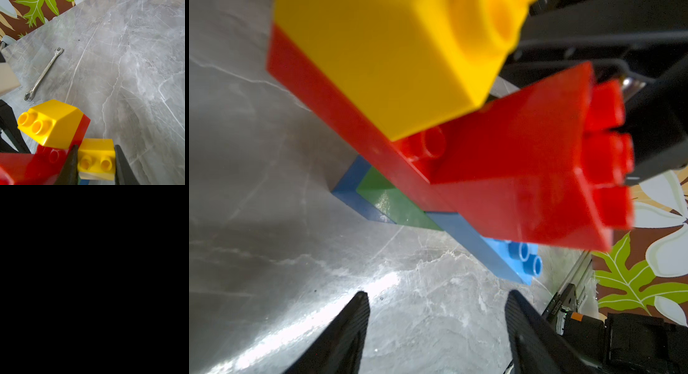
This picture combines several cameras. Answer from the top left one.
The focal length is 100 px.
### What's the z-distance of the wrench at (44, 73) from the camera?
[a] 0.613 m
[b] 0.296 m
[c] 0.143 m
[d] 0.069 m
[b] 0.296 m

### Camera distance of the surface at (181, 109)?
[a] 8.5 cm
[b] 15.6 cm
[b] 15.6 cm

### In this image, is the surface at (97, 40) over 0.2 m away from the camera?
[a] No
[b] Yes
[b] Yes

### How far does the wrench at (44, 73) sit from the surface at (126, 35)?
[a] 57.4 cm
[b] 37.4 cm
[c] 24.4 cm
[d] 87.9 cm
[c] 24.4 cm

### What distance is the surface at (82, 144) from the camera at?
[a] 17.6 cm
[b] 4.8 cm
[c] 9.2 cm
[c] 9.2 cm

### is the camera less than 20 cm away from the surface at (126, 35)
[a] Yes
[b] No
[b] No

